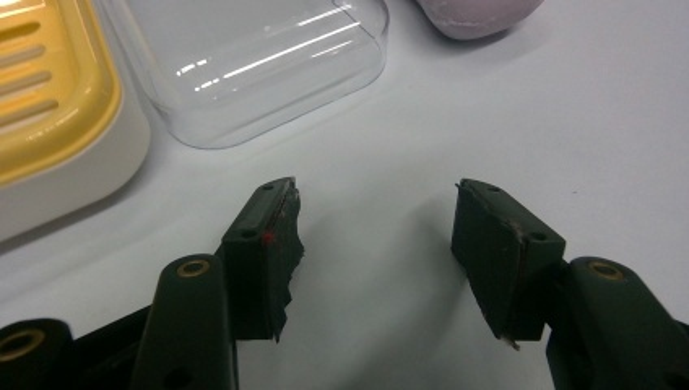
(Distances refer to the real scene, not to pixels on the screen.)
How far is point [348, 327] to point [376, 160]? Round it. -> Roughly 6 centimeters in a straight line.
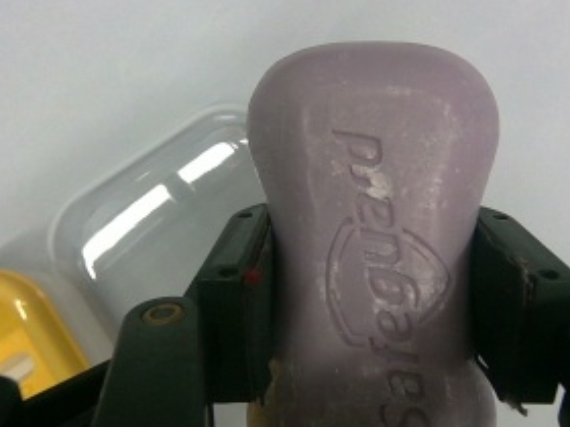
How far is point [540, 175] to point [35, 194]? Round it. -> Roughly 21 centimeters in a straight line.
